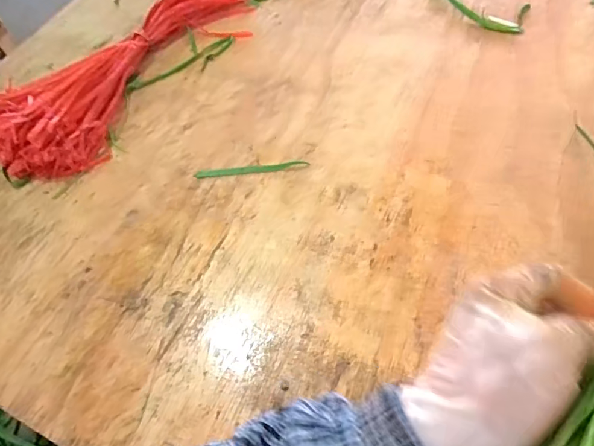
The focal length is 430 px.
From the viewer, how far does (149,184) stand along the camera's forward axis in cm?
38.5

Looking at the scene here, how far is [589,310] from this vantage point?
0.681ft

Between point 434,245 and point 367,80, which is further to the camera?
point 367,80

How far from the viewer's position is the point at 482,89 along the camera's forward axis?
1.318 ft

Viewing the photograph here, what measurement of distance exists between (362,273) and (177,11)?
0.398m

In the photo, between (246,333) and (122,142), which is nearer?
(246,333)

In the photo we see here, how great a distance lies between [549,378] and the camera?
0.164 metres

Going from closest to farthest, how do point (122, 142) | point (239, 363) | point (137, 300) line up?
point (239, 363) < point (137, 300) < point (122, 142)

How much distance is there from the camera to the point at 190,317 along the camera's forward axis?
31.8cm

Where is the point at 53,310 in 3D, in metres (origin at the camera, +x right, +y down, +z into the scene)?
(-0.190, 0.069, 0.338)

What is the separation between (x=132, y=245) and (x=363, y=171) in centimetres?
20.4

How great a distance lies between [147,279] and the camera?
0.341 meters

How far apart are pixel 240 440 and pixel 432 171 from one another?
255mm

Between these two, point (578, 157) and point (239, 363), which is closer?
point (239, 363)

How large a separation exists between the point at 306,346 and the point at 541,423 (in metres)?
0.160

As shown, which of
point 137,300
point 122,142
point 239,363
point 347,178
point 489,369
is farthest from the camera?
point 122,142

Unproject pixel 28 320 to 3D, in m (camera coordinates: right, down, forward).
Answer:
(-0.209, 0.076, 0.336)

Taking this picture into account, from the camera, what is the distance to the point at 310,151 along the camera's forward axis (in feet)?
1.279

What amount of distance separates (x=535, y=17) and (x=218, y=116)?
344 mm

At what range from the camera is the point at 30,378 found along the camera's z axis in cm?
30.9

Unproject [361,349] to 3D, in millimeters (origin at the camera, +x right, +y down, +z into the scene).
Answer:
(44, 86, 288)

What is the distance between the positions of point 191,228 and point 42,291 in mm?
127

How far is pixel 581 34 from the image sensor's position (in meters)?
0.424
